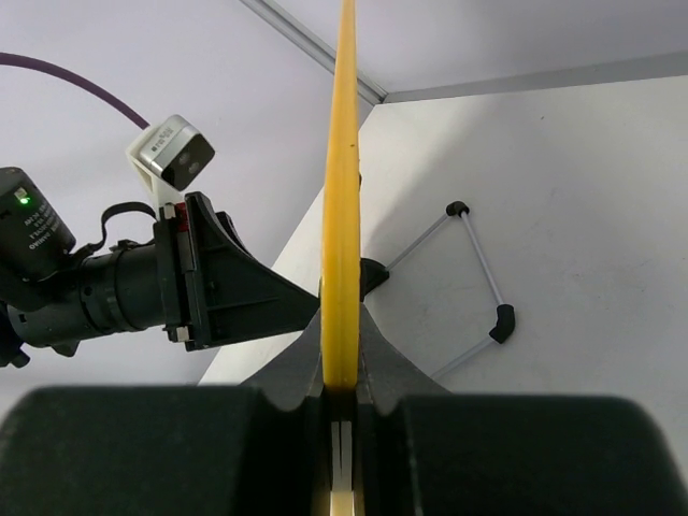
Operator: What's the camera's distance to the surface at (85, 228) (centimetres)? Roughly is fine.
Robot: 74 cm.
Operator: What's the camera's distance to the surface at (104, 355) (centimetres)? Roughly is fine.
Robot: 82 cm.
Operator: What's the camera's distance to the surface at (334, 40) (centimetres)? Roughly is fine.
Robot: 68 cm.
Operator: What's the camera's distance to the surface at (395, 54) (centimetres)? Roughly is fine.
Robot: 60 cm.
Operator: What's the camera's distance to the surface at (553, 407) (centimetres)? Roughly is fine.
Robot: 3 cm.
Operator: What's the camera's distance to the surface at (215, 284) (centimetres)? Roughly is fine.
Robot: 27 cm.
